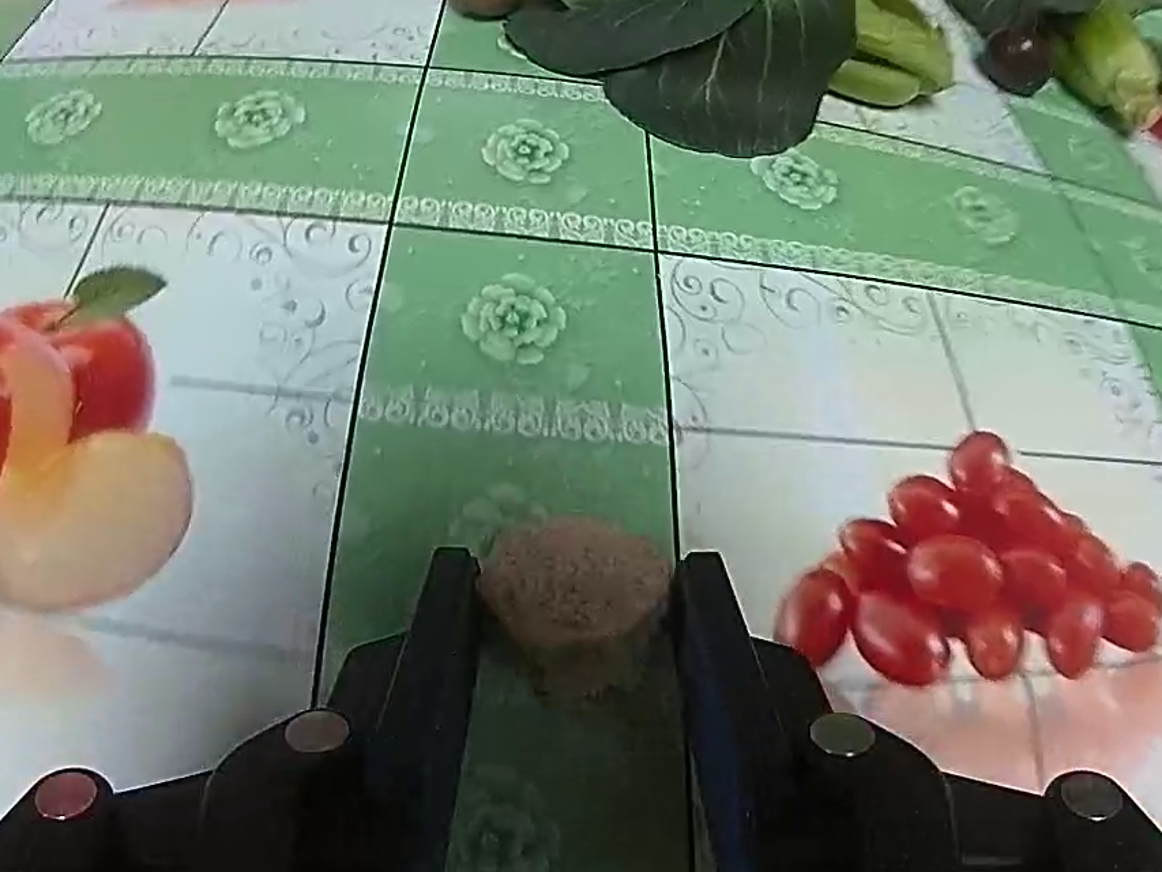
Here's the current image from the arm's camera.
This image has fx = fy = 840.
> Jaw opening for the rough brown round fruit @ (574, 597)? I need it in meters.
The rough brown round fruit @ (574, 597): about 0.026 m.
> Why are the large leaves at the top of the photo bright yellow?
The large leaves at the top are dark green, not bright yellow.
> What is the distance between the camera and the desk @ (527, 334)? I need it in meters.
It's about 0.166 m away.
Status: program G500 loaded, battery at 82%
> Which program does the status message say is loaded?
Program G500
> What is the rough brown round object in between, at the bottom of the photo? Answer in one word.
Jaws
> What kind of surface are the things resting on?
A patterned tablecloth
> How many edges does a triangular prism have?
A triangular prism has nine edges.
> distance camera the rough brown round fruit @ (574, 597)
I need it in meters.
Looks like 0.113 m.
